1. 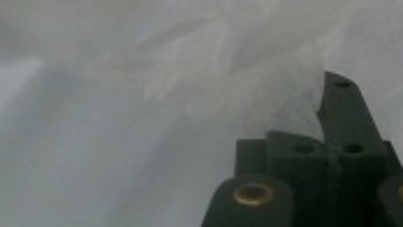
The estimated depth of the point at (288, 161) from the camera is 8.0 cm.
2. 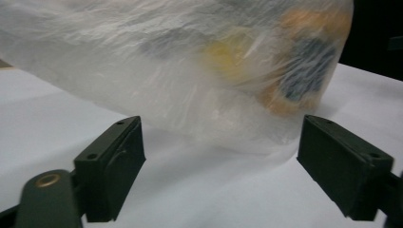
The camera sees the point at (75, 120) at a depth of 25.0 cm.
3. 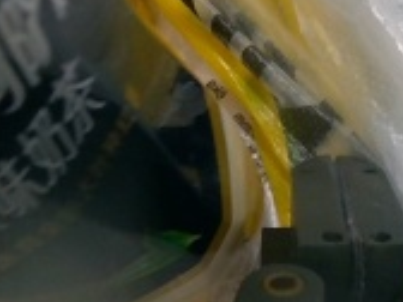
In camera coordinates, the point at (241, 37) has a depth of 11.5 cm.
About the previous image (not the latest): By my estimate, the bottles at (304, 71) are 25.7 cm from the camera.
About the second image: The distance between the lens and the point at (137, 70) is 14.3 cm.
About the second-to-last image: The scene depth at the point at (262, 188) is 19.5 cm.
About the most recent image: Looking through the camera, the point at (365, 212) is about 8.2 cm away.
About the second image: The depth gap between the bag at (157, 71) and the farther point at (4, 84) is 14.8 cm.
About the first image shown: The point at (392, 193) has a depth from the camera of 7.1 cm.
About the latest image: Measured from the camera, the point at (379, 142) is 10.0 cm away.
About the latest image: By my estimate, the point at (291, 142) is 10.0 cm from the camera.
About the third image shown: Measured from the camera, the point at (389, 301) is 7.4 cm away.
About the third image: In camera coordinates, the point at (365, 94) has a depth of 10.6 cm.
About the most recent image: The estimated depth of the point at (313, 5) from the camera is 12.0 cm.
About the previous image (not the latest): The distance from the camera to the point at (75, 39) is 12.3 cm.
